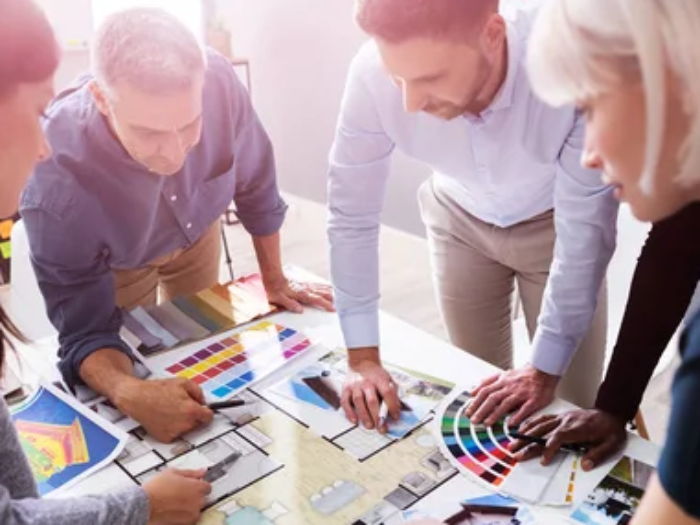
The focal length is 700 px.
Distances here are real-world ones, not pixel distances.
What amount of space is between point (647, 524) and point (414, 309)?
2593 mm

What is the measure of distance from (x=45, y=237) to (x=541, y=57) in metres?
1.03

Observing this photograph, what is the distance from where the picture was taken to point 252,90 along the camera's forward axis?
447 centimetres

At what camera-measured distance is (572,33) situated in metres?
0.56

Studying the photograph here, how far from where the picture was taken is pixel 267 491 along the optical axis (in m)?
0.99

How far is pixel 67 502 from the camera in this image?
0.84 m

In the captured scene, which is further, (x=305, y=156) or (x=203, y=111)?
(x=305, y=156)

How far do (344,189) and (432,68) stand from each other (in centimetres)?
37

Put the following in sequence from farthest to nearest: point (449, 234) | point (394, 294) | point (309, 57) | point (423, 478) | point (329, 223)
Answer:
point (309, 57) → point (394, 294) → point (449, 234) → point (329, 223) → point (423, 478)

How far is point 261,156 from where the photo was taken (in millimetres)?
1745

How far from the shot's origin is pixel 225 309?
61.3 inches

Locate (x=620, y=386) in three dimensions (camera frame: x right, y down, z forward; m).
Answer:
(0.42, 0.19, 1.08)

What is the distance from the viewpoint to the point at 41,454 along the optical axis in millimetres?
1098

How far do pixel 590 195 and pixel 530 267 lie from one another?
0.43 m

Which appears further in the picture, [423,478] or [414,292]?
[414,292]

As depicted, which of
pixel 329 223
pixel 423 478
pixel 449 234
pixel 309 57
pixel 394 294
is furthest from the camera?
pixel 309 57

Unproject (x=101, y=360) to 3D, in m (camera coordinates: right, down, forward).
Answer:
(-0.44, 0.18, 1.26)

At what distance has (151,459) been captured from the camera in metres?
1.08

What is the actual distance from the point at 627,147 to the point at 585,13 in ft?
0.37

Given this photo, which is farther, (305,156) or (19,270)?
(305,156)

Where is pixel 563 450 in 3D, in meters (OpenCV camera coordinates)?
(0.32, 0.29, 1.05)

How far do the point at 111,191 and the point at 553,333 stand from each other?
2.92ft

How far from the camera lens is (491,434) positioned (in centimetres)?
109
